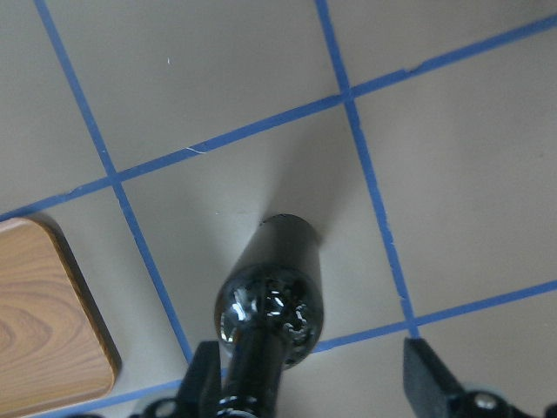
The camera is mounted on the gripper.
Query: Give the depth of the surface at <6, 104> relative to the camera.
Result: 40.0 centimeters.
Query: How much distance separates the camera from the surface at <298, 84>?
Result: 37.4 centimeters.
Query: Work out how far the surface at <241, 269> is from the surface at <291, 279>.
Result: 3.6 centimeters.
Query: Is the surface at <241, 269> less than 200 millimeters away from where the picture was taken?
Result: No.
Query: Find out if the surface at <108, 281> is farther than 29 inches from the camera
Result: No.
